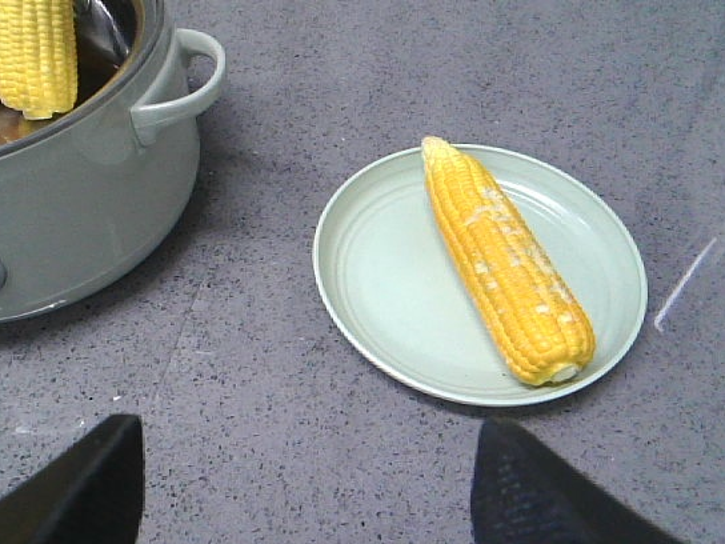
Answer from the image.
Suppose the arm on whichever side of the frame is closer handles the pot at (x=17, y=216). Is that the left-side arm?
Yes.
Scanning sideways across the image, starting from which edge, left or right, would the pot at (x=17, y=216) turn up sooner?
Left.
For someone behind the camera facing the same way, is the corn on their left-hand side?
No.
